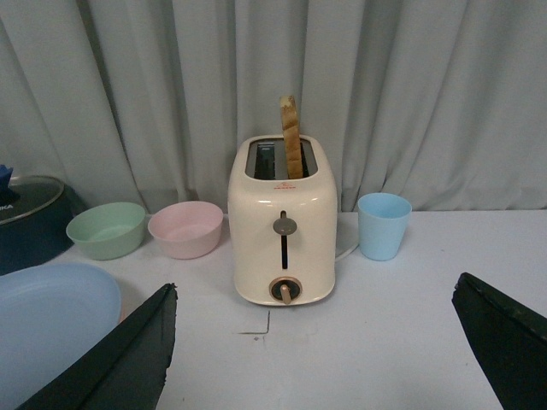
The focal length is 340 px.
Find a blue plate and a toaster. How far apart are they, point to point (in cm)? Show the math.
Blue plate: at (60, 309), depth ~ 42.8 cm
Toaster: at (282, 218), depth ~ 35.0 cm
Gap in the image plane ~ 30.4 cm
Depth gap = 42.8 - 35.0 = 7.8 cm
Total distance = sqrt(gap in the image plane**2 + depth gap**2) = sqrt(30.4**2 + 7.8**2) = 31.4 cm
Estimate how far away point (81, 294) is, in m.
0.444
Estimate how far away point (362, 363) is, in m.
0.361
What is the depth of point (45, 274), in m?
0.456
